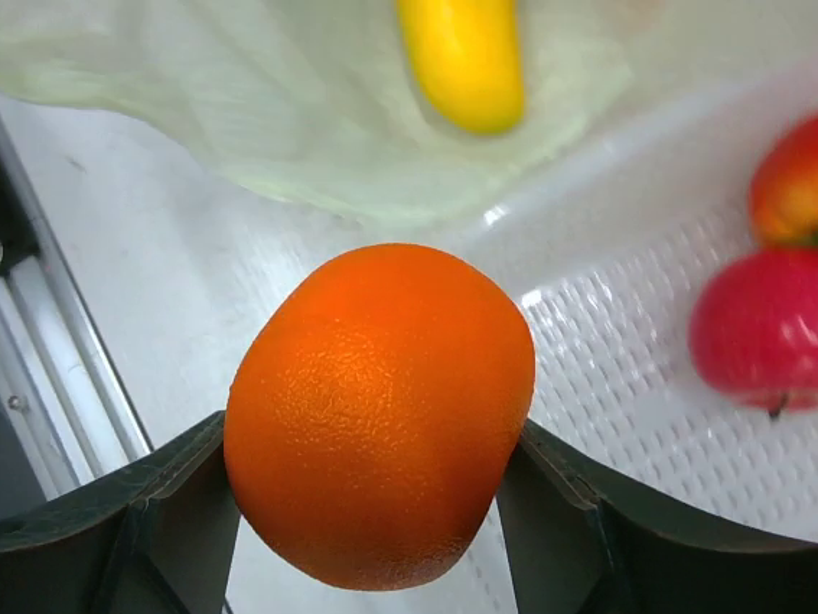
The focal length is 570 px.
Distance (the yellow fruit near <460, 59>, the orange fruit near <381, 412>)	26.2 cm
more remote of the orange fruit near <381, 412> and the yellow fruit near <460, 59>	The yellow fruit
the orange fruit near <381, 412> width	5.6 cm
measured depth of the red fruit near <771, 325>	23.9 cm
